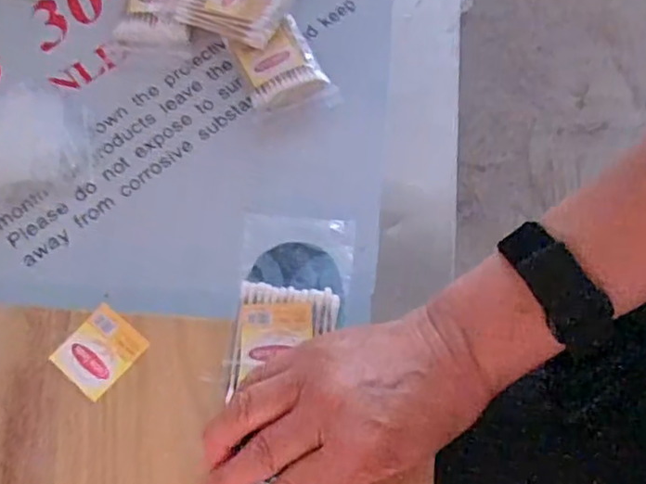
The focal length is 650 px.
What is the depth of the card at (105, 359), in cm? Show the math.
Edges: (70, 382), (129, 323)
Actual span ≈ 4.7 cm
Span in the image = √((129 − 70)² + (382 − 323)²) = 83 px
Distance from the camera = focal length × actual span / span in the image = 650 × 4.7 / 83 = 36.8 cm
